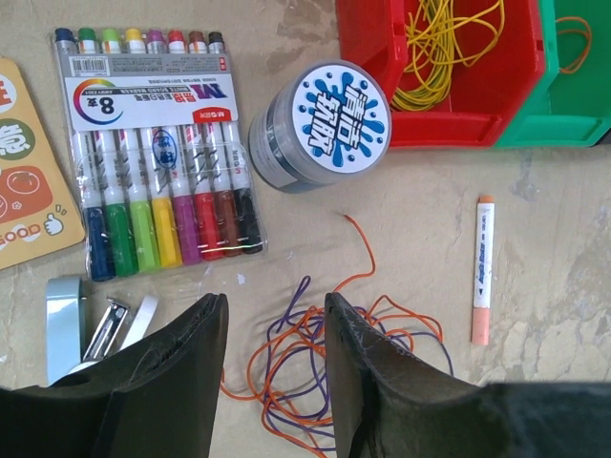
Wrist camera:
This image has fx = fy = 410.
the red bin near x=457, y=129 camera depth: 292 millimeters.
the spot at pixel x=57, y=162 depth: 222 millimeters.
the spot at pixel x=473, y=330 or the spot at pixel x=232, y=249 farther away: The spot at pixel x=473, y=330.
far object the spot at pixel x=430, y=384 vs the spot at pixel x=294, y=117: The spot at pixel x=294, y=117.
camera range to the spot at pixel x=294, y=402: 276 millimeters.
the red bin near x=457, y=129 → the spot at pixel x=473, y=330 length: 165 millimeters.
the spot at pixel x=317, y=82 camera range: 214 millimeters.
